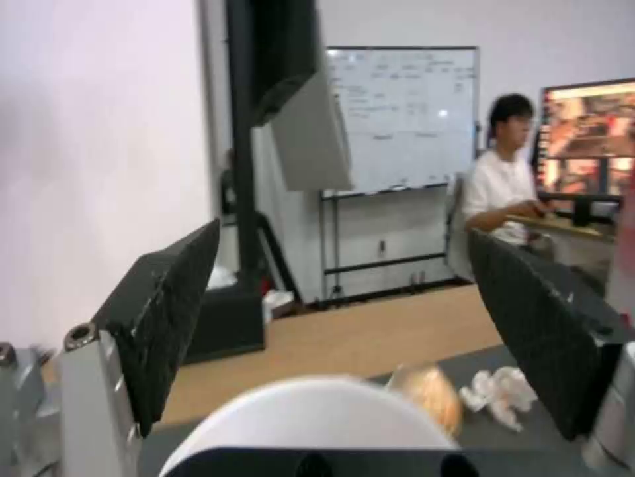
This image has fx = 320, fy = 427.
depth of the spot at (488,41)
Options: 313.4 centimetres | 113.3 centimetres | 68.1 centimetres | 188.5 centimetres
313.4 centimetres
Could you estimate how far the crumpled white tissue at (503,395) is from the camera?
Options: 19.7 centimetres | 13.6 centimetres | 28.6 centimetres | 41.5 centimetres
41.5 centimetres
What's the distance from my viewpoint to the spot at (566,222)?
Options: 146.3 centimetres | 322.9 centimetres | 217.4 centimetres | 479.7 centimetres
146.3 centimetres
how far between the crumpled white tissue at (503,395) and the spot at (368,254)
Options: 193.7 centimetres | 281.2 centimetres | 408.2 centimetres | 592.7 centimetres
281.2 centimetres
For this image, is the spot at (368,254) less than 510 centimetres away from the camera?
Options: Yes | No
Yes
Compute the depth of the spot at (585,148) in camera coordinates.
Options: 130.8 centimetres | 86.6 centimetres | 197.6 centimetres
130.8 centimetres
